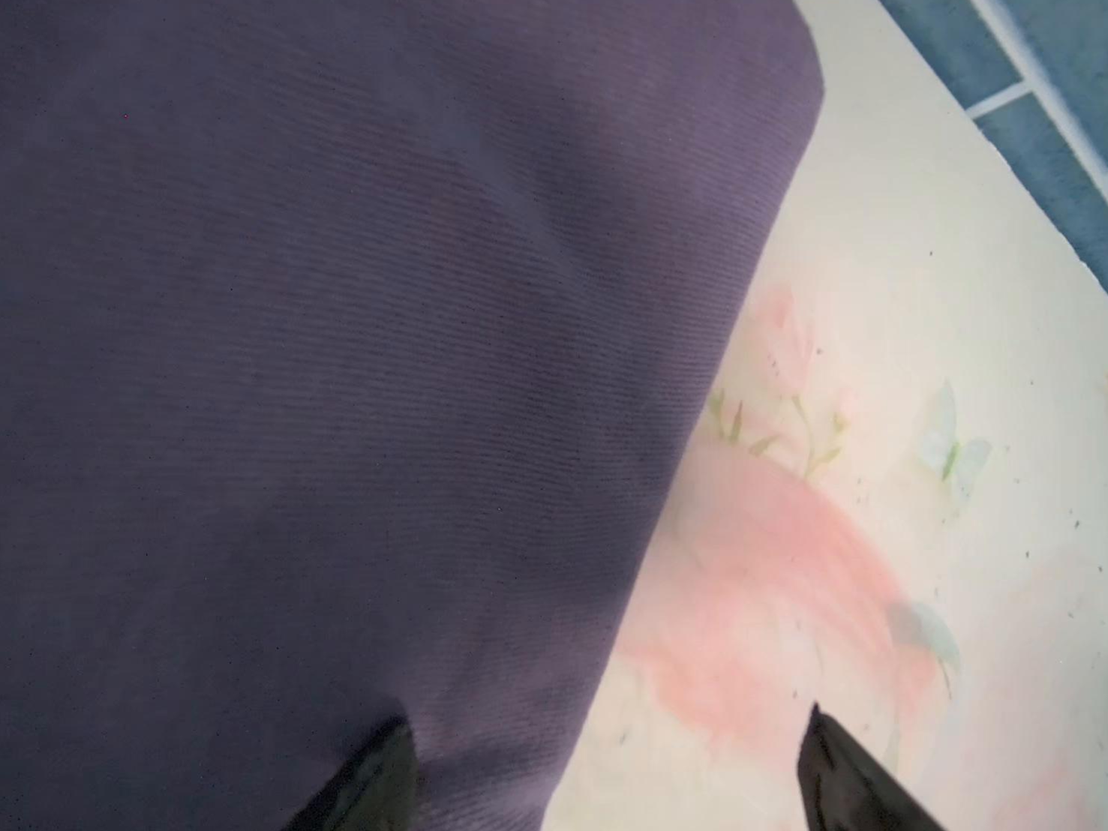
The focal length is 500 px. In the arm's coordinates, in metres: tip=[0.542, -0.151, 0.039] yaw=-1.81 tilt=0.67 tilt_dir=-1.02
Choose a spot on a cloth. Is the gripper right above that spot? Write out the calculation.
Cloth: pixel (335, 226)
Spot straight below the gripper: (572, 668)
Gap right in the picture: about -0.045 m
Gap up in the picture: about 0.082 m
Picture right, in the arm's axes = (cos(yaw), sin(yaw)) = (cos(-1.81), sin(-1.81)) = (-0.237, -0.972)
Picture up, in the arm's axes = (-sin(yaw), cos(yaw)) = (0.972, -0.237)
Move = gap right * picture right + gap up * picture up = -0.045 * (-0.237, -0.972) + 0.082 * (0.972, -0.237) = (0.090, 0.024) m
Goal = tip + move = (0.542, -0.151) + (0.090, 0.024) = (0.632, -0.127) m
Length of the move = sqrt(0.090^2 + 0.024^2) = 0.093 m
Lined up (within 0.02 m)? 0.093 >= 0.02, so no
